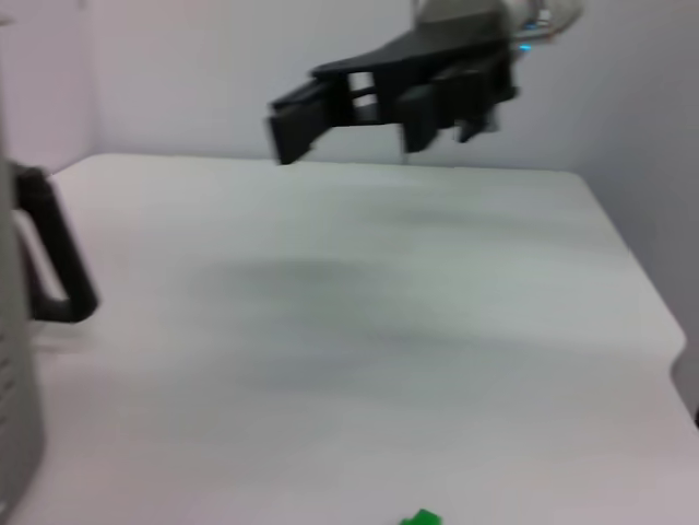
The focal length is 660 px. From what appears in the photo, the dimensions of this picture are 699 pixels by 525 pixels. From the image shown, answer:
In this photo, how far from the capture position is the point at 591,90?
71.8 centimetres

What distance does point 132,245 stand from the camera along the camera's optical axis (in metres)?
0.548

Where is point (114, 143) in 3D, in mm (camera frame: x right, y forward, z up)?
(-282, 827, 152)

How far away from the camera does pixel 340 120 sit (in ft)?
1.007

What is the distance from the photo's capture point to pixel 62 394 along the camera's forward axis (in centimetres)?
35.7

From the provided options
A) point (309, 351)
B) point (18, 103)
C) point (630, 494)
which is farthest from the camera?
point (18, 103)

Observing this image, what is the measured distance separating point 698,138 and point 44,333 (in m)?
0.664

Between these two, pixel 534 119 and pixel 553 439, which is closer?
pixel 553 439

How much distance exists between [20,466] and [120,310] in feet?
0.578

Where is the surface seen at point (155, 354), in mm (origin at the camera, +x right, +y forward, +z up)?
(-110, 393, -52)

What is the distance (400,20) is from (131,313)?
0.454 m

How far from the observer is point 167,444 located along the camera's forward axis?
0.318 m

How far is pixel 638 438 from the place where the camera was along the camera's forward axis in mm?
321

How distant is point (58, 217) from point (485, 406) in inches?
10.00

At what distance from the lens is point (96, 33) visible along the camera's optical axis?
0.773m

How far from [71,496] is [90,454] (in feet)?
0.089

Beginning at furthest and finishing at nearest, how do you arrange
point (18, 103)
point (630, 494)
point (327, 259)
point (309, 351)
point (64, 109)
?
1. point (64, 109)
2. point (18, 103)
3. point (327, 259)
4. point (309, 351)
5. point (630, 494)

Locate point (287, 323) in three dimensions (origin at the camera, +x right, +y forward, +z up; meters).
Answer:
(-0.035, 0.426, -0.036)

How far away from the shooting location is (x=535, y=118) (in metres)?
0.741

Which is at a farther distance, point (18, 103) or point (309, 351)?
point (18, 103)

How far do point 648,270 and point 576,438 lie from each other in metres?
0.534

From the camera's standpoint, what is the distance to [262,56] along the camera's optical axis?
29.79 inches
